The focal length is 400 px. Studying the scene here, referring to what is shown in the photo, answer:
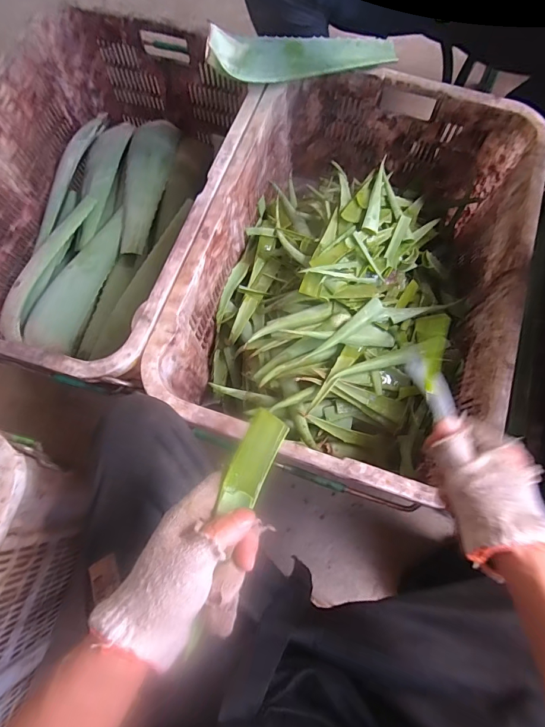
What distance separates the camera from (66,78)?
33.70 inches

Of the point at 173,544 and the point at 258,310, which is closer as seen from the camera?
the point at 173,544

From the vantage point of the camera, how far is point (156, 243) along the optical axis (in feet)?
2.79

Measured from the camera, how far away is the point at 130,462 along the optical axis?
0.41m

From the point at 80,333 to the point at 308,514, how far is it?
0.61 meters

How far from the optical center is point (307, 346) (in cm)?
63.9

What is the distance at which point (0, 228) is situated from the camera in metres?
0.81

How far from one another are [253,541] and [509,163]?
0.80m

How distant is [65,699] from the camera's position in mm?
247

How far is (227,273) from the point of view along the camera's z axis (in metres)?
0.72

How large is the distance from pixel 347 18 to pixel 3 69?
64.5 centimetres

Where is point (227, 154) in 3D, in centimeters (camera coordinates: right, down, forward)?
(-7.3, -34.0, 64.5)

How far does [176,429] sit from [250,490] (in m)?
0.16

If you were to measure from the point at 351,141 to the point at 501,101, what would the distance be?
10.93 inches

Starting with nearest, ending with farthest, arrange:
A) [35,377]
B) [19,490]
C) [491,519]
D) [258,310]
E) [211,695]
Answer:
[491,519]
[211,695]
[19,490]
[258,310]
[35,377]

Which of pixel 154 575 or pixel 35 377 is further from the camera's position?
pixel 35 377

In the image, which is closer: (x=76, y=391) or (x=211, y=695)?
(x=211, y=695)

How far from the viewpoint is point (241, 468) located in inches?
12.15

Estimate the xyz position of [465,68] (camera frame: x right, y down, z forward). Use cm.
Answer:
(45.7, -69.9, 93.6)

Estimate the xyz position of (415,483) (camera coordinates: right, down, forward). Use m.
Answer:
(0.175, 0.148, 0.486)

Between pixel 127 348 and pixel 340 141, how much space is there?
0.65 metres

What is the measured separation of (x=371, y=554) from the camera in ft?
2.57

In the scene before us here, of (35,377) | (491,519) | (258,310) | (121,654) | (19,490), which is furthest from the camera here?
(35,377)
